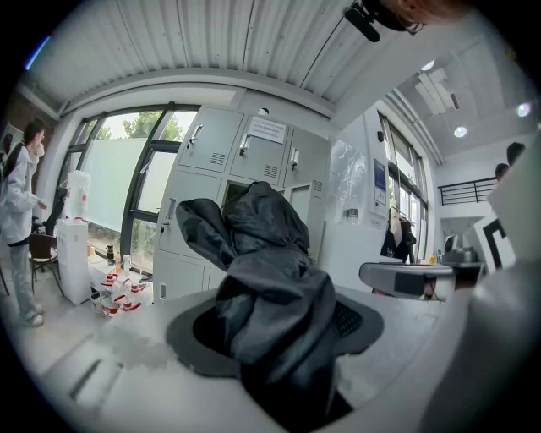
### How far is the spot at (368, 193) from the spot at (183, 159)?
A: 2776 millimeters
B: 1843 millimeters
B

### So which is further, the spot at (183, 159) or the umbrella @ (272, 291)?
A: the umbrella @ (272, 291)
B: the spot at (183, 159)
B

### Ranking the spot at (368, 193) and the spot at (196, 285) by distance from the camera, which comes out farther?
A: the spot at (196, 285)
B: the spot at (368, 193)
B

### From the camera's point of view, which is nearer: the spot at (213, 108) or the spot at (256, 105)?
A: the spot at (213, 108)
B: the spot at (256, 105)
A

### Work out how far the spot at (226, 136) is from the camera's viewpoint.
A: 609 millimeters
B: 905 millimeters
A

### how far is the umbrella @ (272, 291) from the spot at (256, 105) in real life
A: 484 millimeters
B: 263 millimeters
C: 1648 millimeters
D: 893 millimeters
C

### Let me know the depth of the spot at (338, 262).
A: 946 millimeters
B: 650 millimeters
B

